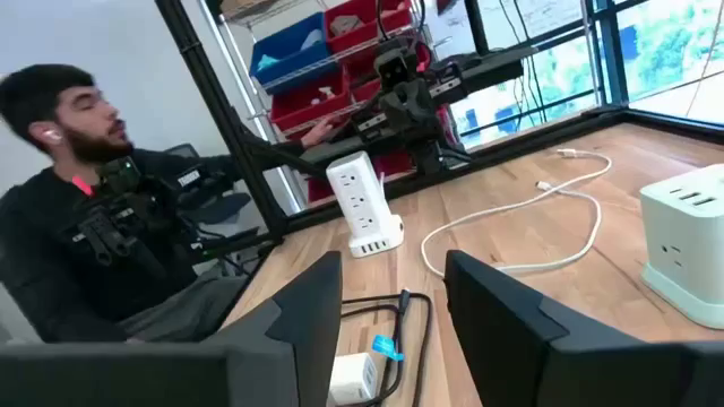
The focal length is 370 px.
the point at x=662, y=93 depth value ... 299 cm
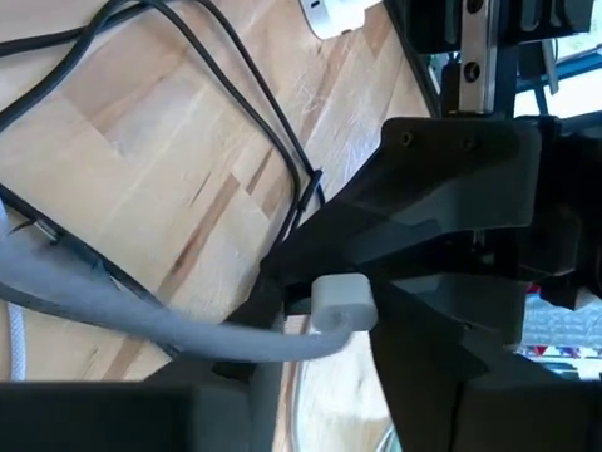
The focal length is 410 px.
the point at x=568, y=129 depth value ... 14 cm
